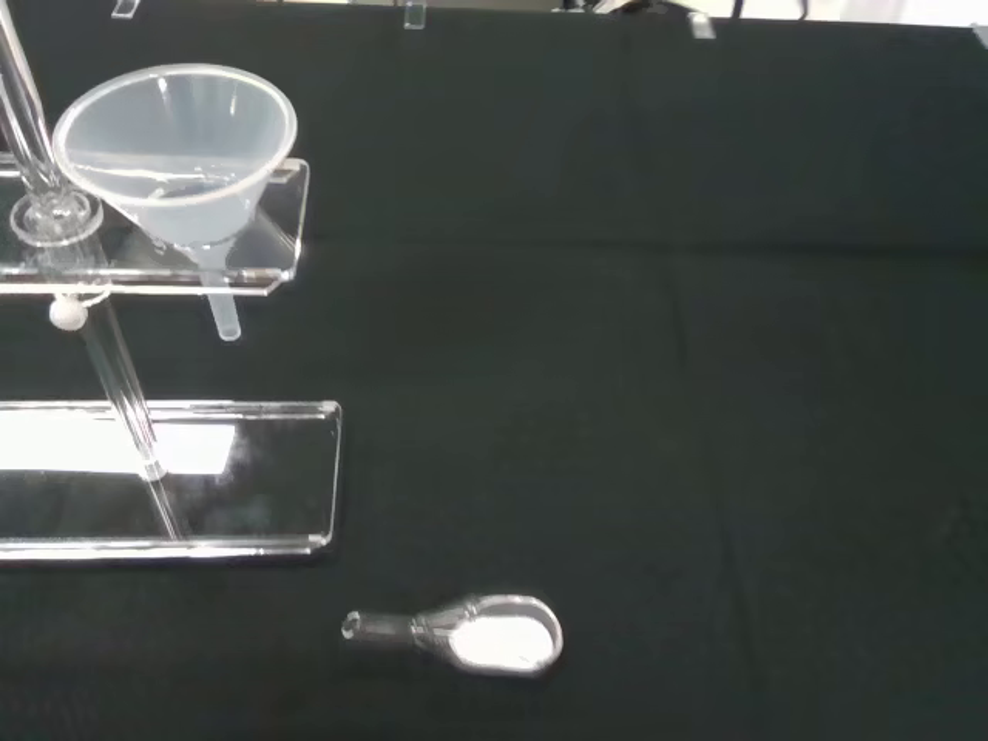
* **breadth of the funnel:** 78mm
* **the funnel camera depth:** 385mm
